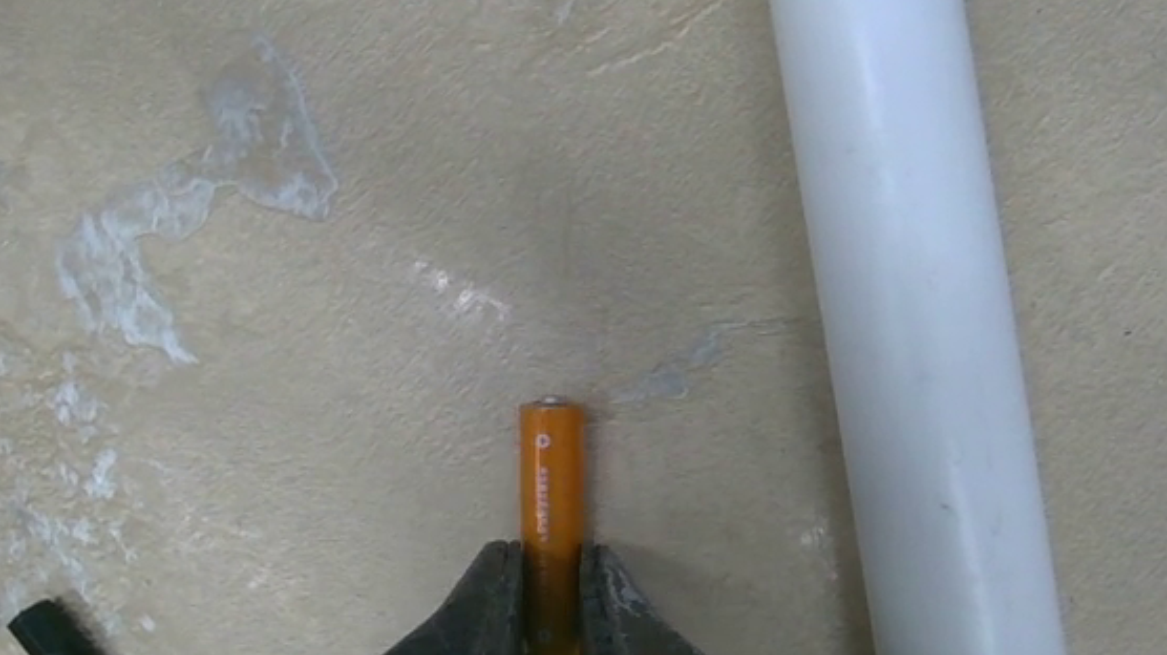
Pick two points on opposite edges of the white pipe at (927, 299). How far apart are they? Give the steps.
Actual size ≈ 2.5 cm
Endpoints: (823, 316), (1008, 287)
Size in the image = √((1008 - 823)² + (316 - 287)²) = 187 px
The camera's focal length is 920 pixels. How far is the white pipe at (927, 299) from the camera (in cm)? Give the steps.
Depth = focal length × actual size / size in the image = 920 × 2.5 / 187 = 12.3 cm
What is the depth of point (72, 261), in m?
0.16
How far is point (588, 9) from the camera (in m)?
0.15
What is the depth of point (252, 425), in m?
0.16
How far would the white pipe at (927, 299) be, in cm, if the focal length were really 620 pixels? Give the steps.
Depth = focal length × actual size / size in the image = 620 × 2.5 / 187 = 8.3 cm
